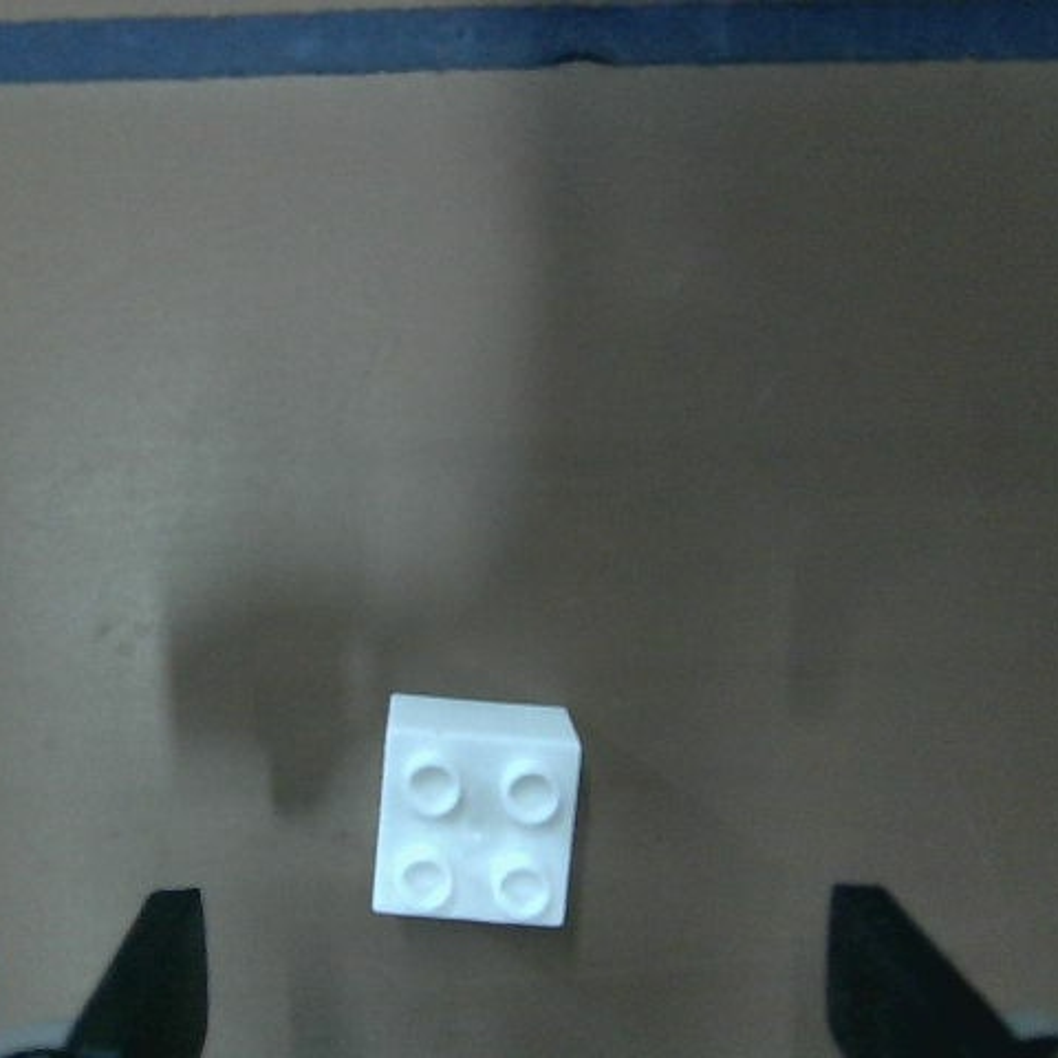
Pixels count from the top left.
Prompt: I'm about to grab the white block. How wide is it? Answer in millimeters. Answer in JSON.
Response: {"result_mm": 31}

